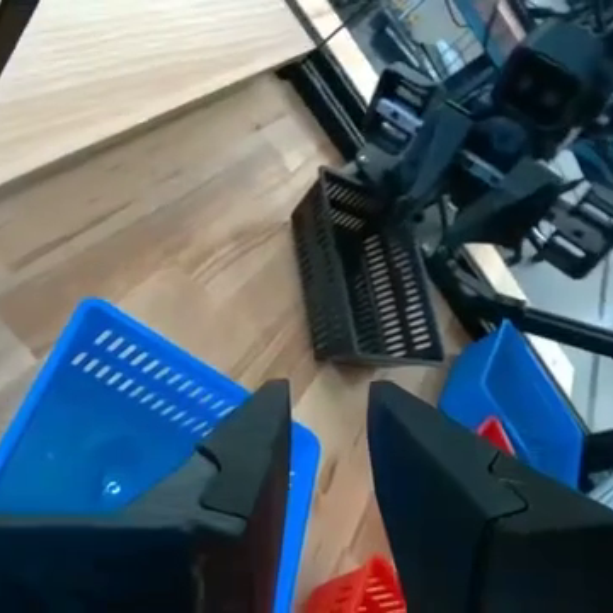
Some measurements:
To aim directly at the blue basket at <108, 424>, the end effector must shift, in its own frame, down.
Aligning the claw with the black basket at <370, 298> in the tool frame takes 6 centimetres right and 10 centimetres down.
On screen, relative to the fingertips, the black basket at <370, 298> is higher.
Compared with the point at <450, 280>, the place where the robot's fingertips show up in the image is lower.
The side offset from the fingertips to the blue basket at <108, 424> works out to 11 centimetres left.
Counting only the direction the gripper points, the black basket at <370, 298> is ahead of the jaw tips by 38 centimetres.
